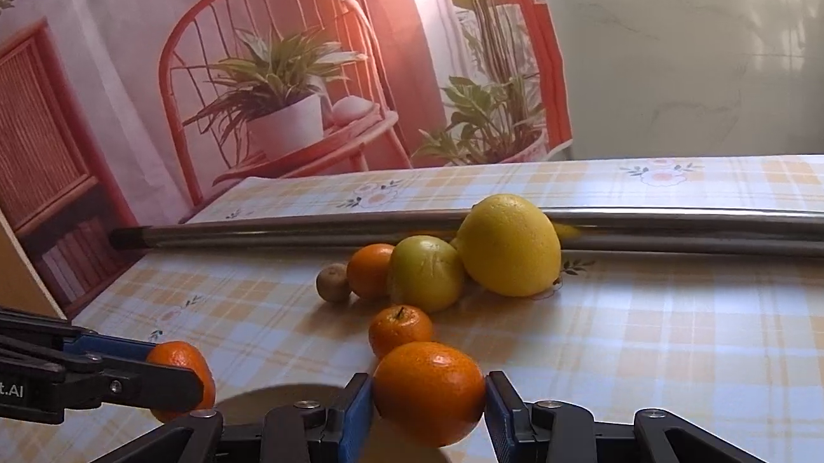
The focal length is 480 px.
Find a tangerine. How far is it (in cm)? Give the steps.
Pixel: (427, 388)
Opposite edges: (383, 357), (476, 422)
Apparent span = sqrt((476 - 383)^2 + (422 - 357)^2) = 113 px
Actual span ≈ 3.2 cm
Distance = focal length * actual span / apparent span = 480 * 3.2 / 113 = 13.6 cm
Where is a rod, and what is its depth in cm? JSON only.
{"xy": [611, 227], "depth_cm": 27.0}
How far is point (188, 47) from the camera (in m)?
0.634
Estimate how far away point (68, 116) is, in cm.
55.2
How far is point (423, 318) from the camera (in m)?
0.252
